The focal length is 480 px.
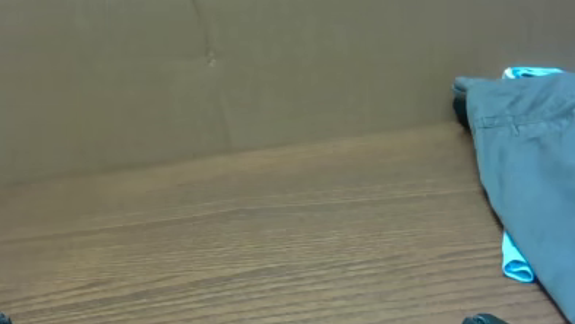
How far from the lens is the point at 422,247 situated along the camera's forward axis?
40.7 centimetres

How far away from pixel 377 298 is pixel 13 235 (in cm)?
42.4

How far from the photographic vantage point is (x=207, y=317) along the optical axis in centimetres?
36.5

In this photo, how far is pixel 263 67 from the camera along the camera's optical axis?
58.9cm

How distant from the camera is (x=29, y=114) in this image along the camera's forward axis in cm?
61.2

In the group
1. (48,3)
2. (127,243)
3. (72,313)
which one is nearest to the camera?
(72,313)

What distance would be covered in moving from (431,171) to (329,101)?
0.527ft

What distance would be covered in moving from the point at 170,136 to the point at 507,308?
446 mm

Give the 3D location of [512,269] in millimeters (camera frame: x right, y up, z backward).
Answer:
(163, -78, -363)

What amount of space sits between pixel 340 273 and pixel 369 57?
297 millimetres

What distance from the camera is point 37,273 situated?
45.1 centimetres

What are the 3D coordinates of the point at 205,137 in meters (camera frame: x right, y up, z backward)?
(-0.112, 0.032, -0.632)

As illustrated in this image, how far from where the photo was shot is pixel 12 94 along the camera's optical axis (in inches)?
23.50

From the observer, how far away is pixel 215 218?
498mm

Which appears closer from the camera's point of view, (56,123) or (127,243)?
(127,243)

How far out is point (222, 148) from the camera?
0.640 m

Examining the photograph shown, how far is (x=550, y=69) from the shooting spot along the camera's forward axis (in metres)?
0.600

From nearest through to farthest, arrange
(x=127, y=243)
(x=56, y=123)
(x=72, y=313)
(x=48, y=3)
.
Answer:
(x=72, y=313), (x=127, y=243), (x=48, y=3), (x=56, y=123)

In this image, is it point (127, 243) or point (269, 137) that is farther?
point (269, 137)

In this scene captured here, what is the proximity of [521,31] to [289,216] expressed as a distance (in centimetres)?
35.4

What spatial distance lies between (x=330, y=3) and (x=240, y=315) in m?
0.368

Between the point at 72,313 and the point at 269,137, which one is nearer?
the point at 72,313

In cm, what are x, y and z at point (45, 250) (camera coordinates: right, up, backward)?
(-26.3, -9.6, -48.9)
